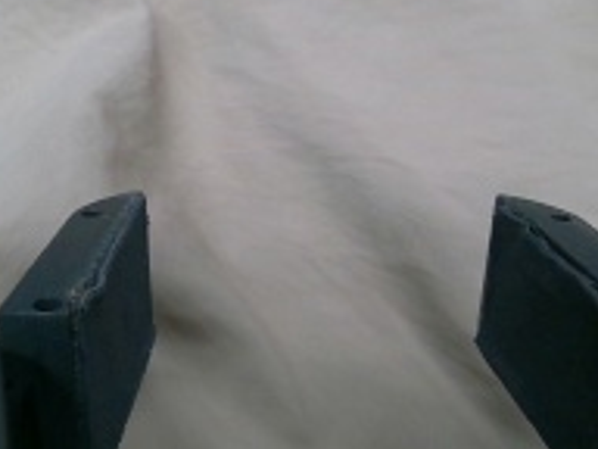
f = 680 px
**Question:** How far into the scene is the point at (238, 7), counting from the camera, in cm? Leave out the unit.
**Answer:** 18.2

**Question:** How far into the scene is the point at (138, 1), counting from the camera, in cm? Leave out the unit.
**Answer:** 17.9

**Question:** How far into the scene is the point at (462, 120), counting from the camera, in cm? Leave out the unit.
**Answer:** 16.2

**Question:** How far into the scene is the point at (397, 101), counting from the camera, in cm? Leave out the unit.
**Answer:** 16.5

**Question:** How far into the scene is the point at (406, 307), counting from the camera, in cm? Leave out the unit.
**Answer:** 12.8

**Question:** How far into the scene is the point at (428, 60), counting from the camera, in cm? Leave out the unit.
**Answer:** 17.2

